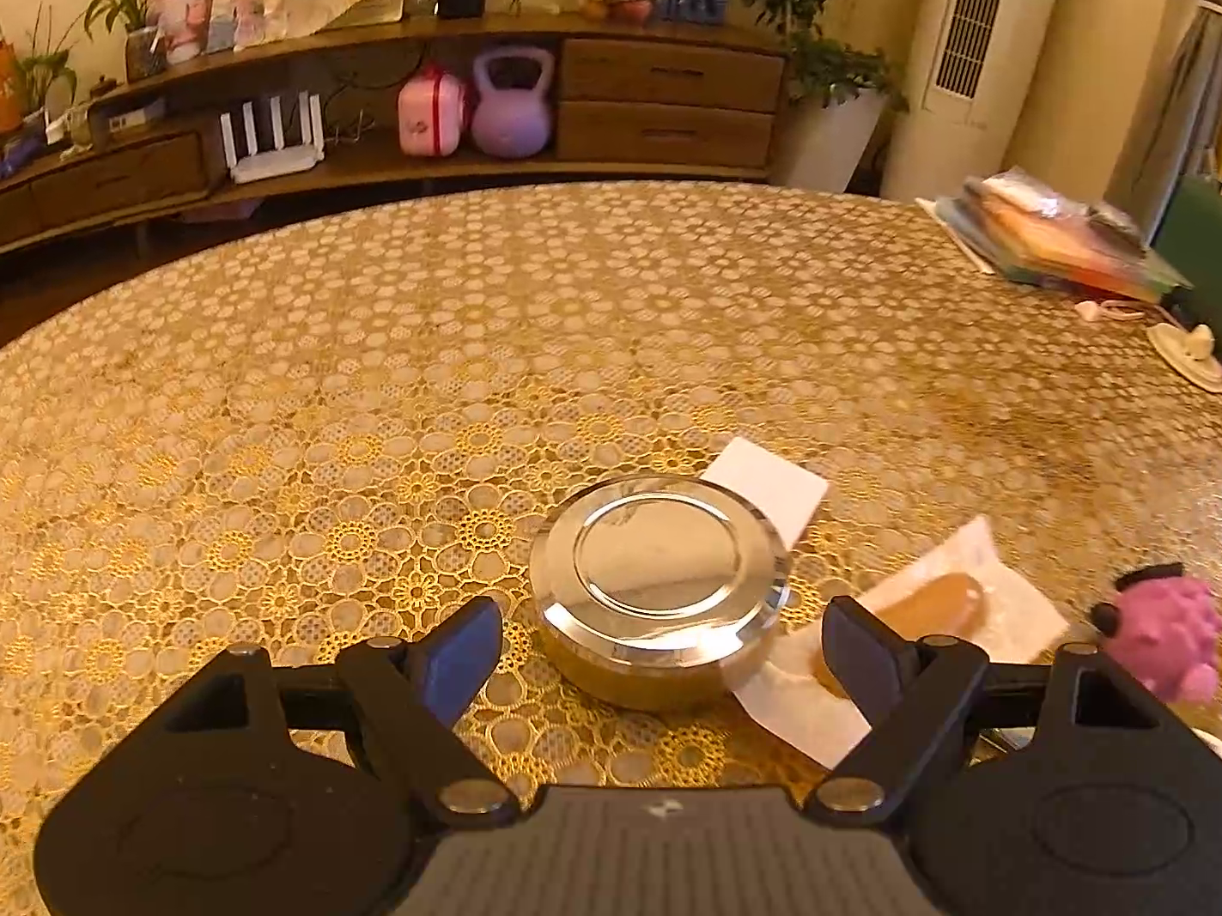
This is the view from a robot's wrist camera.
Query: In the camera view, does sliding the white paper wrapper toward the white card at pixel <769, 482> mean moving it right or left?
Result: left
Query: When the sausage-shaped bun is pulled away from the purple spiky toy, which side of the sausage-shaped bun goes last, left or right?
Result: right
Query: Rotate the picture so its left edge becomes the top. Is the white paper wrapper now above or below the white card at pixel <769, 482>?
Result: below
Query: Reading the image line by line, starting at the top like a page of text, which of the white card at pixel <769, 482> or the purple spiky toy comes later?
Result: the purple spiky toy
